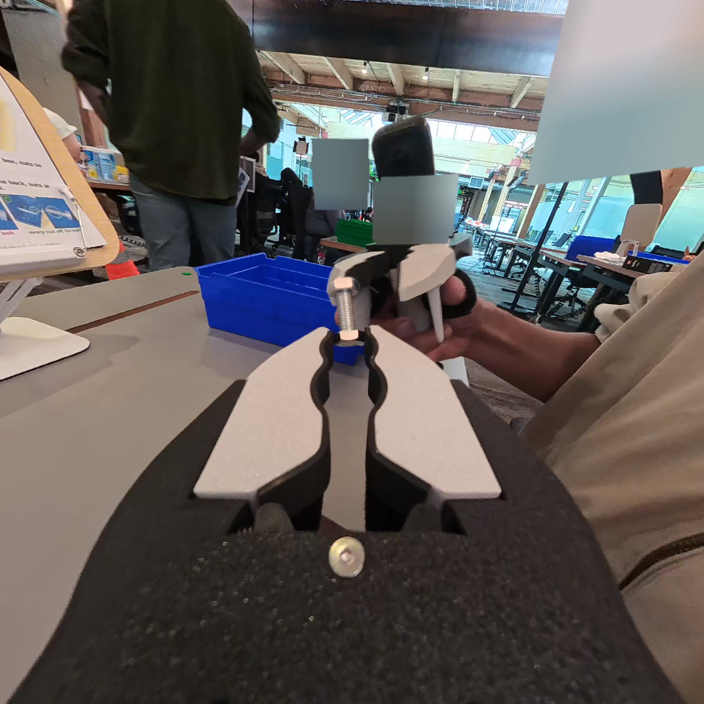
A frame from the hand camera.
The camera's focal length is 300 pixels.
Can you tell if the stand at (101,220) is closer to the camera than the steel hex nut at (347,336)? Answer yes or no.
no
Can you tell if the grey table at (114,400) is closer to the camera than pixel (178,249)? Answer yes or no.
yes
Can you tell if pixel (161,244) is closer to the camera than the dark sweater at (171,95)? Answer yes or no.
no
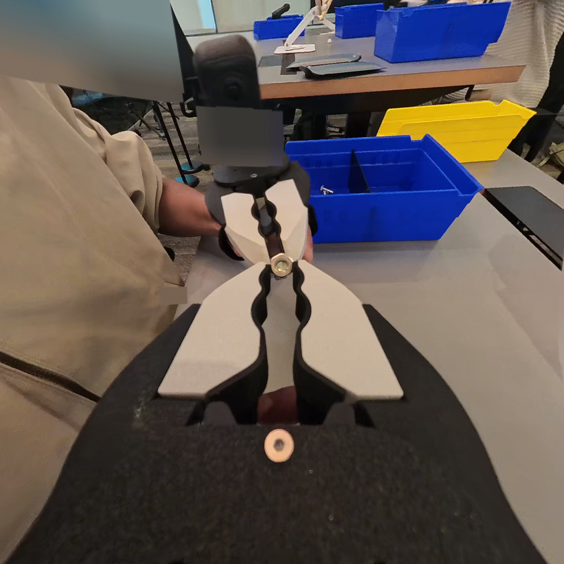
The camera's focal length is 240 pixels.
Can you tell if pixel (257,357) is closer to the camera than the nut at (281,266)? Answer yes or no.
yes
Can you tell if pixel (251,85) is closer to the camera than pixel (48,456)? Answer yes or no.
yes
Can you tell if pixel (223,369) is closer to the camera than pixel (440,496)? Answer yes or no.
no
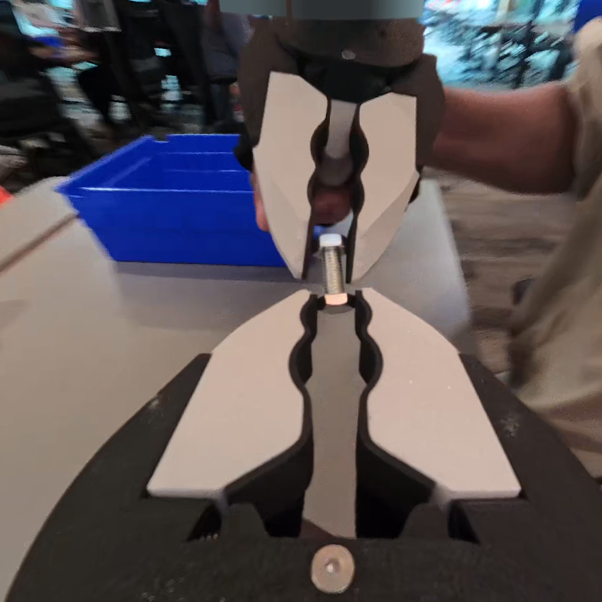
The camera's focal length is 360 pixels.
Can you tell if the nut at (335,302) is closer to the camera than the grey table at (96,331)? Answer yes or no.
yes
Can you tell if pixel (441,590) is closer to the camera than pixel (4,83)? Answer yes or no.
yes
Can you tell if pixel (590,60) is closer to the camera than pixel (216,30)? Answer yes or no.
yes
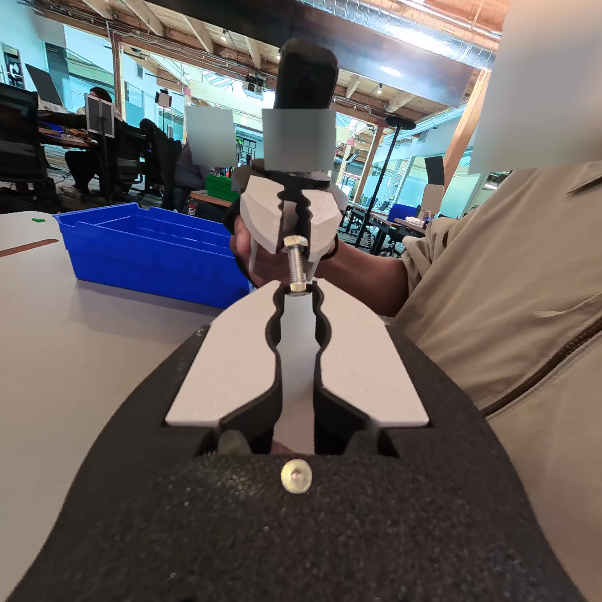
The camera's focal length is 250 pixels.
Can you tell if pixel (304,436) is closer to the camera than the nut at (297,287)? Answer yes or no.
no
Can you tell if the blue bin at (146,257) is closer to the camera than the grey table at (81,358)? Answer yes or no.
no
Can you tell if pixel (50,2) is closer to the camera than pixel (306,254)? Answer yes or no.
no
